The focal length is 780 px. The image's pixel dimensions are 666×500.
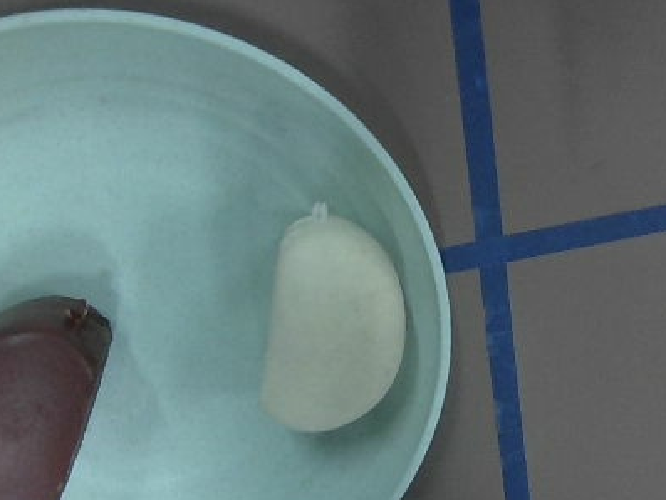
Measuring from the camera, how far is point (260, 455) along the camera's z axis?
271mm

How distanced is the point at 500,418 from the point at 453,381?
0.081 ft

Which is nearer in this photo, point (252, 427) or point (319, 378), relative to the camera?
point (319, 378)

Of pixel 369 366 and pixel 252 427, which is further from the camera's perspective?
pixel 252 427

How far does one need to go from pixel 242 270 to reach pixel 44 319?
61mm

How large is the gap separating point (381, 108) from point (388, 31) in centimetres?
2.4

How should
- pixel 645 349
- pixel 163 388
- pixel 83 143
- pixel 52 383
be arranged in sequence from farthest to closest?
pixel 645 349
pixel 163 388
pixel 83 143
pixel 52 383

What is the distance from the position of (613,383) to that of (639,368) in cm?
1.2

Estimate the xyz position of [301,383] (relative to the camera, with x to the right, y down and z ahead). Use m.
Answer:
(-0.009, 0.040, 0.230)

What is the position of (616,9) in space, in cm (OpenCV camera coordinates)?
(9.3, -7.9, 25.3)

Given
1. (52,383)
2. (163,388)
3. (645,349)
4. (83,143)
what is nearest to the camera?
(52,383)

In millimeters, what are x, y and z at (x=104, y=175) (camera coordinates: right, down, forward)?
(-69, -22, 244)

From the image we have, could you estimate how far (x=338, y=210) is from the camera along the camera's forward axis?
25.1cm

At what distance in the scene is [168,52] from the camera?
0.735ft

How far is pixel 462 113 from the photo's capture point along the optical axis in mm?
255

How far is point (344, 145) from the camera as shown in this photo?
0.767 ft

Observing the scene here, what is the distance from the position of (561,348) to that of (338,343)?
3.86 inches

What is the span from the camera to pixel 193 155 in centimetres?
24.6

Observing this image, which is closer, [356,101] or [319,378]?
[319,378]

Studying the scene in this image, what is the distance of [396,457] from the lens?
25.9 cm

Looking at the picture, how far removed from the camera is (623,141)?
0.263m

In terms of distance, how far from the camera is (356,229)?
23.8 centimetres

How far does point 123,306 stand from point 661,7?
202mm
